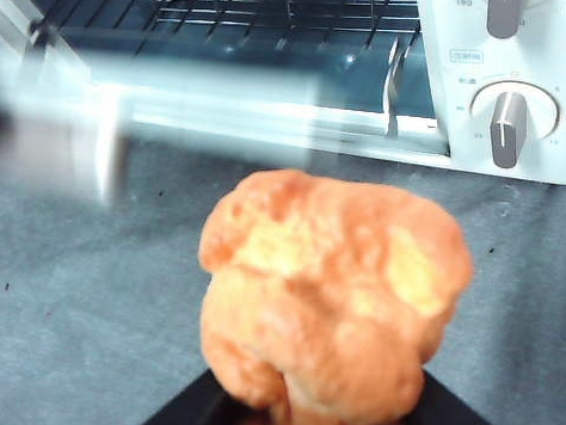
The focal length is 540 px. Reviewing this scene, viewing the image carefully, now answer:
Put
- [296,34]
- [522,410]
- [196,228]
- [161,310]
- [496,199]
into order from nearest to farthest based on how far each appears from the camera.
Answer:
1. [522,410]
2. [496,199]
3. [161,310]
4. [196,228]
5. [296,34]

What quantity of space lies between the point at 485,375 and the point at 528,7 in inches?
6.46

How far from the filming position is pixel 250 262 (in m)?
0.094

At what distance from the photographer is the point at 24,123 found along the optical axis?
0.480 metres

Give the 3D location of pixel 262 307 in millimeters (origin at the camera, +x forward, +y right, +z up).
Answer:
(86, -3, -15)

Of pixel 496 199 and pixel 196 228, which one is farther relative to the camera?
pixel 196 228

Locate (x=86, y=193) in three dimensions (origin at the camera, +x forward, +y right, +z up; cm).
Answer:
(40.9, -14.5, 1.3)

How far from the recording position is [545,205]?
0.287 metres

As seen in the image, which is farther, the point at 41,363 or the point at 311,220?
the point at 41,363

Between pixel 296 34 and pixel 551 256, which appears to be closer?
pixel 551 256

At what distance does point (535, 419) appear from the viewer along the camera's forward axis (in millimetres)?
236

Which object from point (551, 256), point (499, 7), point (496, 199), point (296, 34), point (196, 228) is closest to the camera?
point (499, 7)

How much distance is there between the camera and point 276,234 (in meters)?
0.094

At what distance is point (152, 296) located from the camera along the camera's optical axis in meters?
0.341

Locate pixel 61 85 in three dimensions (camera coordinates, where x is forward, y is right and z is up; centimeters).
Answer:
(40.6, -16.0, 9.2)

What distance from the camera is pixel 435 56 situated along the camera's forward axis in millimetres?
228

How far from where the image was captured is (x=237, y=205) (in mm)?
97

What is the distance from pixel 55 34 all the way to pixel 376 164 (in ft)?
0.757

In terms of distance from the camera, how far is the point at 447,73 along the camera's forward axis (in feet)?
0.758

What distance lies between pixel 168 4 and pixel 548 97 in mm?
327

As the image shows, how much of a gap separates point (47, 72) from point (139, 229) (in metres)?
0.132

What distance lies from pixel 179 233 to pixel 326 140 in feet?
0.381
